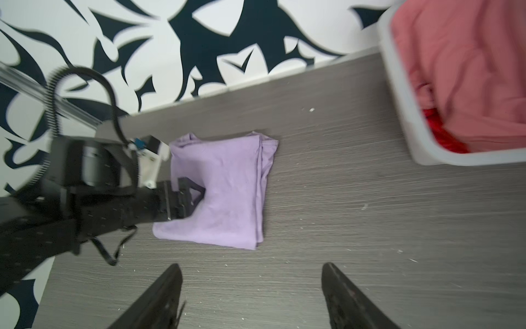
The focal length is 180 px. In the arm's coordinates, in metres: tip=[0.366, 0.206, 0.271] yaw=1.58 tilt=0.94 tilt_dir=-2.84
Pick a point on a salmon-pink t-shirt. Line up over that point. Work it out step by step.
Salmon-pink t-shirt: at (469, 71)
Where the gripper would land: (305, 258)
Error right in the image ≈ 0.259 m
Error up in the image ≈ 0.224 m
Image right, in the arm's axes = (cos(yaw), sin(yaw)) = (cos(1.58), sin(1.58)) = (-0.009, 1.000)
Image up, in the arm's axes = (-sin(yaw), cos(yaw)) = (-1.000, -0.009)
Move = error right × image right + error up × image up = 0.259 × (-0.009, 1.000) + 0.224 × (-1.000, -0.009) = (-0.226, 0.257) m
Goal = tip + move = (0.366, 0.206) + (-0.226, 0.257) = (0.140, 0.463) m
Distance to move = √((-0.226)² + 0.257²) = 0.342 m
Lined up before moving (within 0.02 m)? 0.342 ≥ 0.02, so no
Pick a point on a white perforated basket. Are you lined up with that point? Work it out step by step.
White perforated basket: at (404, 114)
Where the gripper would land: (305, 258)
Error right in the image ≈ 0.155 m
Error up in the image ≈ 0.161 m
Image right, in the arm's axes = (cos(yaw), sin(yaw)) = (cos(1.58), sin(1.58)) = (-0.009, 1.000)
Image up, in the arm's axes = (-sin(yaw), cos(yaw)) = (-1.000, -0.009)
Move = error right × image right + error up × image up = 0.155 × (-0.009, 1.000) + 0.161 × (-1.000, -0.009) = (-0.162, 0.154) m
Goal = tip + move = (0.366, 0.206) + (-0.162, 0.154) = (0.204, 0.360) m
Distance to move = √((-0.162)² + 0.154²) = 0.224 m
Lined up (within 0.02 m)? 0.224 ≥ 0.02, so no
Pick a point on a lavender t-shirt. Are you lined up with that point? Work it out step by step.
Lavender t-shirt: at (227, 193)
Where the gripper would land: (305, 258)
Error right in the image ≈ -0.150 m
Error up in the image ≈ 0.118 m
Image right, in the arm's axes = (cos(yaw), sin(yaw)) = (cos(1.58), sin(1.58)) = (-0.009, 1.000)
Image up, in the arm's axes = (-sin(yaw), cos(yaw)) = (-1.000, -0.009)
Move = error right × image right + error up × image up = -0.150 × (-0.009, 1.000) + 0.118 × (-1.000, -0.009) = (-0.117, -0.151) m
Goal = tip + move = (0.366, 0.206) + (-0.117, -0.151) = (0.249, 0.055) m
Distance to move = √((-0.117)² + (-0.151)²) = 0.191 m
Lined up (within 0.02 m)? 0.191 ≥ 0.02, so no
